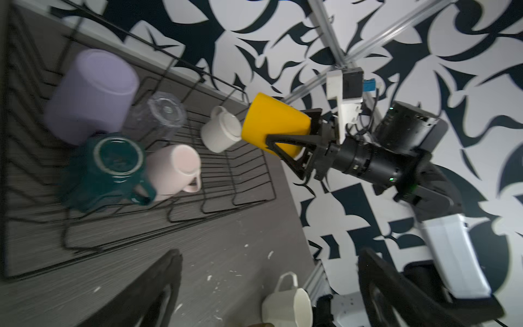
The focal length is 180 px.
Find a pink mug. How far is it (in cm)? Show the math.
Location: (173, 167)
Opposite edges: (168, 146), (179, 191)
Apparent span = sqrt((179 - 168)^2 + (191 - 146)^2) = 46 px
Physical span ≈ 7.4 cm
Distance = focal length * physical span / apparent span = 180 * 7.4 / 46 = 29.0 cm
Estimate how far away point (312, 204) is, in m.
0.872
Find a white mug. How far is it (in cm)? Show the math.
Location: (286, 307)
Opposite edges: (264, 299), (309, 299)
Apparent span = 309 - 264 = 45 px
Physical span ≈ 11.7 cm
Distance = focal length * physical span / apparent span = 180 * 11.7 / 45 = 46.8 cm
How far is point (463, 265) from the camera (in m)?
0.288
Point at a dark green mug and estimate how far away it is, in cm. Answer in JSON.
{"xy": [104, 173], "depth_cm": 20.4}
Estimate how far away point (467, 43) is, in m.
0.617
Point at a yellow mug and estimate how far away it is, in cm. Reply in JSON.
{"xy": [271, 117], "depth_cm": 27.0}
